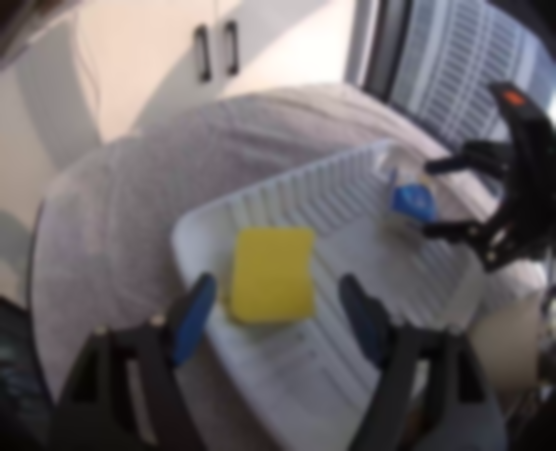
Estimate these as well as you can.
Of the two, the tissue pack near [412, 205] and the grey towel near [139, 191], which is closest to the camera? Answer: The tissue pack sits closer.
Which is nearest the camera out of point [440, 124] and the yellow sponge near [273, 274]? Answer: Should be the yellow sponge near [273, 274].
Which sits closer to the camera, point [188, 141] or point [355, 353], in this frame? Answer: Point [355, 353] sits closer.
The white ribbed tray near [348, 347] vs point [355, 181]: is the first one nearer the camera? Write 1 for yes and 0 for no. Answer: 1
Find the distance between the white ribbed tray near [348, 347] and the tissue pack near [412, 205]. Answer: Somewhere around 5.3 inches.
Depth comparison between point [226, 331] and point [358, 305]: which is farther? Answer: point [226, 331]
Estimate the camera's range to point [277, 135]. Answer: 10.4 inches.
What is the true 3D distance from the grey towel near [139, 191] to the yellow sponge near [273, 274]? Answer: My estimate is 7.2 inches.
